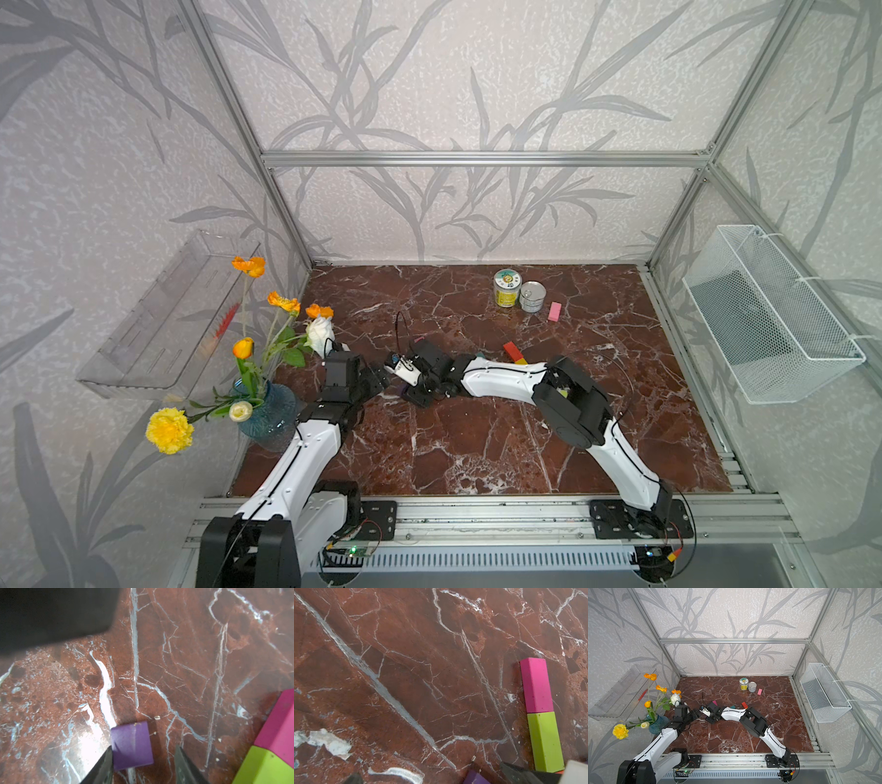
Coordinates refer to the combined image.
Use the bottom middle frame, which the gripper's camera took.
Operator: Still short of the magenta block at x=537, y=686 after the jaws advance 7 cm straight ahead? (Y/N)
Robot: Y
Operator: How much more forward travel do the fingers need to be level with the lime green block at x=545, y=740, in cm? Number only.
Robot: 9.2
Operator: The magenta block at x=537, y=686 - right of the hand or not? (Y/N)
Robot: Y
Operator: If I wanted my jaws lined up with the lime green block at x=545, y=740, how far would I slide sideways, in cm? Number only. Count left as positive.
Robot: -11.4
